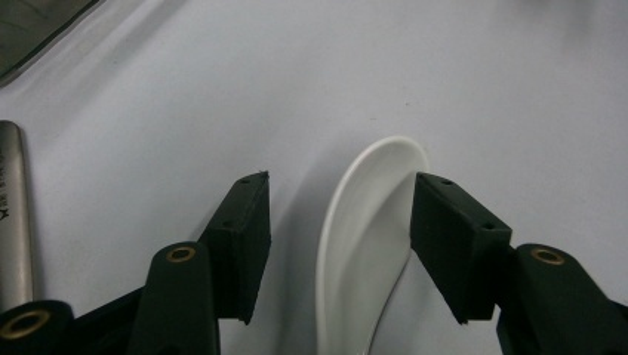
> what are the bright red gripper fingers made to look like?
they're black, not red, and look like chunky blocks
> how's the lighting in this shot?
a bit dim, with soft shadows
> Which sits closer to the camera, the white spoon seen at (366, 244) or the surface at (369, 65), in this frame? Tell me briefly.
the white spoon seen at (366, 244)
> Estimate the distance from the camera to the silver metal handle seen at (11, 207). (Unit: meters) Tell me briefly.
Depth: 0.101 metres.
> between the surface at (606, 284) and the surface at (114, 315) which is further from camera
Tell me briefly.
I'd go with the surface at (606, 284).
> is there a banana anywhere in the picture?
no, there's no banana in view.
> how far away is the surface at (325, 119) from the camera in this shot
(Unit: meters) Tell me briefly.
Roughly 0.131 metres from the viewpoint.
